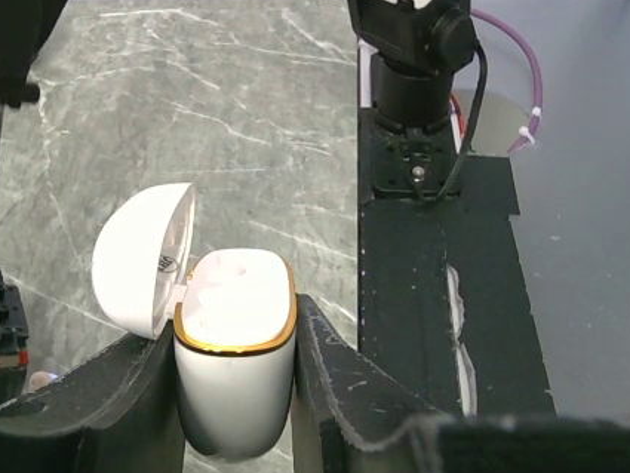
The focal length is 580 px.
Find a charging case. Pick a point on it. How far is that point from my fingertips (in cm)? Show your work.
Where the fingertips would meet: at (244, 305), depth ~ 14.9 cm
Charging case: at (231, 307), depth ~ 10.9 cm
Ahead = object depth - fingertip depth = 10.9 - 14.9 = -4.0 cm
Right of the fingertips ~ -0.1 cm
Down from the fingertips ~ -0.4 cm
Total distance = sqrt(ahead**2 + right**2 + down**2) = sqrt((-4.0)**2 + (-0.1)**2 + (-0.4)**2) = 4.0 cm
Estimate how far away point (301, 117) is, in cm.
54.8
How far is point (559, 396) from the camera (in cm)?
35.4
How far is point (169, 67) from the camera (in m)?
0.619
